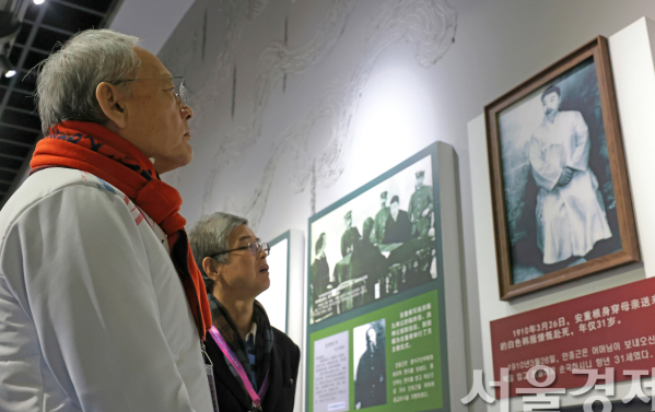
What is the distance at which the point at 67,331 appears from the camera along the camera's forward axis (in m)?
1.06

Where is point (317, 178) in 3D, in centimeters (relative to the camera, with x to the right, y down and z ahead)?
(-6, -17, 392)

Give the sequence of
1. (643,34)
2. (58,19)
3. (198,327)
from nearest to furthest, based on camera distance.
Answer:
(198,327)
(643,34)
(58,19)

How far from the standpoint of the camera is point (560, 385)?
206cm

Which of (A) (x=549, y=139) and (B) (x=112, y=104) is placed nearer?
(B) (x=112, y=104)

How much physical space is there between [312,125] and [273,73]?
35.7 inches

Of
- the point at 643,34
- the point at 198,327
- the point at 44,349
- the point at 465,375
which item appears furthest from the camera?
the point at 465,375

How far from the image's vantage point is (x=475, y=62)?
2.85 m

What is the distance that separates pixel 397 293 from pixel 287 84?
2193mm

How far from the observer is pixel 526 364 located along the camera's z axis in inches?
86.4

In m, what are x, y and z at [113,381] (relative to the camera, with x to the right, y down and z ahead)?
(-0.34, 0.28, 1.03)

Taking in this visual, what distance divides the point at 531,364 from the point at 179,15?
241 inches

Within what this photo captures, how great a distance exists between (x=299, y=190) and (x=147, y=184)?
2730mm

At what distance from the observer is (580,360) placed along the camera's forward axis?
2.02 metres

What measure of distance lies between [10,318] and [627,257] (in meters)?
1.67

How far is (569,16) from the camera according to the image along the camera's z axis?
2416 millimetres

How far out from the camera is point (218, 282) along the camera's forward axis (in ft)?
10.5

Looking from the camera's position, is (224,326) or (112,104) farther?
(224,326)

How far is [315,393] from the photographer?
3.35 m

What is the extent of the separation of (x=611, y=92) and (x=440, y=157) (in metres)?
0.86

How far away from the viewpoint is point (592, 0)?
2.34m

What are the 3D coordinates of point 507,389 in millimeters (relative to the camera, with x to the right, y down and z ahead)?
(630, 641, 2237)
